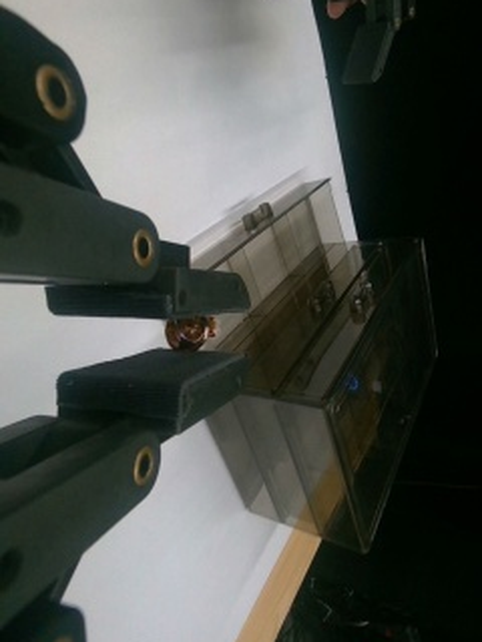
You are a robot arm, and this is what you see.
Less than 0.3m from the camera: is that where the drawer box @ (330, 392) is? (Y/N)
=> Y.
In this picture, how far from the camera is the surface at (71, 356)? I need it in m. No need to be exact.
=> 0.24m.
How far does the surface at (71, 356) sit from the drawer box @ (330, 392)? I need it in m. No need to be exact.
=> 0.15m.
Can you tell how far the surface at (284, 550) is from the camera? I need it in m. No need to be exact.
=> 0.46m.
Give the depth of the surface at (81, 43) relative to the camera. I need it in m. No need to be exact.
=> 0.23m.
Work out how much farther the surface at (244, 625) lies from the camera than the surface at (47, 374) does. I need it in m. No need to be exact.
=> 0.15m.
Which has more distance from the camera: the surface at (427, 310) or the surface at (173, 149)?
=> The surface at (427, 310).
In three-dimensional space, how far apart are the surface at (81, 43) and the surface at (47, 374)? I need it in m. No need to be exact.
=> 0.18m.
